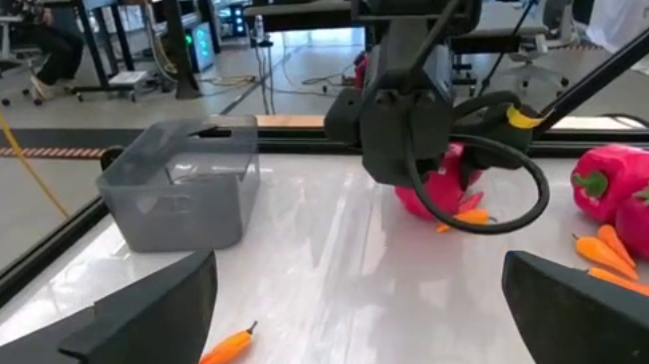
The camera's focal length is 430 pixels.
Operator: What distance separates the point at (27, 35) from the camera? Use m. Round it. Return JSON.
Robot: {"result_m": 4.56}
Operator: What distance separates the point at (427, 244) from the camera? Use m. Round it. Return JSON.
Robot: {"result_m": 0.44}
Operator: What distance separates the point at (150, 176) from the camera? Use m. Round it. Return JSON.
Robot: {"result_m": 0.55}
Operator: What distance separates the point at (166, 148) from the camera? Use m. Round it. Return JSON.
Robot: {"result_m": 0.61}
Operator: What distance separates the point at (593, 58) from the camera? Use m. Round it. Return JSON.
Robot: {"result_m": 3.88}
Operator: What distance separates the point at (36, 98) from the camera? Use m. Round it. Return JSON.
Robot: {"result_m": 4.43}
